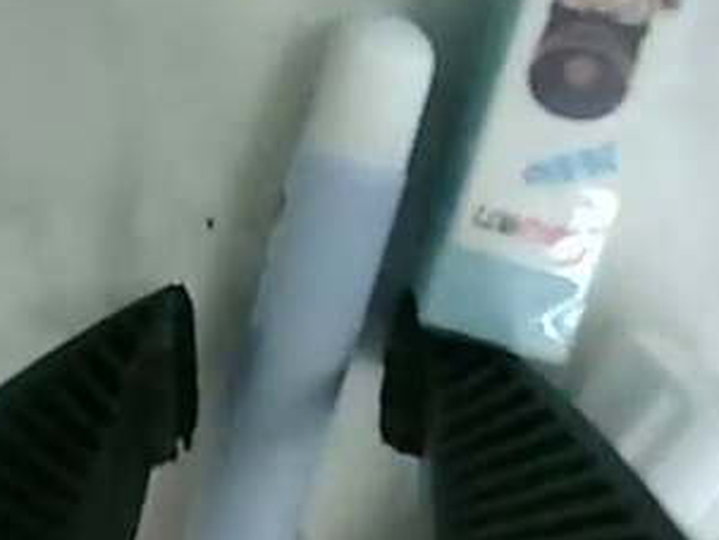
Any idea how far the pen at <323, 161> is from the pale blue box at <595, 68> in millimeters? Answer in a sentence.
distance from the pen at <323, 161> to the pale blue box at <595, 68> is roughly 30 mm
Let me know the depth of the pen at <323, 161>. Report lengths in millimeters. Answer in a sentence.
Seen from the camera, the pen at <323, 161> lies at a depth of 116 mm.
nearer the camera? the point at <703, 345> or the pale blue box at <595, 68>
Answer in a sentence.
Out of the point at <703, 345> and the pale blue box at <595, 68>, closest to the camera is the pale blue box at <595, 68>.
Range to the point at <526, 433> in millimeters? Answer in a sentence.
The depth at the point at <526, 433> is 109 mm.
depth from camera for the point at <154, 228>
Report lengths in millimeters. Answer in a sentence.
The point at <154, 228> is at a depth of 124 mm.
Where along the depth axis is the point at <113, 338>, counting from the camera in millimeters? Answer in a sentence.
The point at <113, 338> lies at roughly 115 mm from the camera.
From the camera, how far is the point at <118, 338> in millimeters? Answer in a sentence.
Along the camera's viewing axis, the point at <118, 338> is 116 mm out.
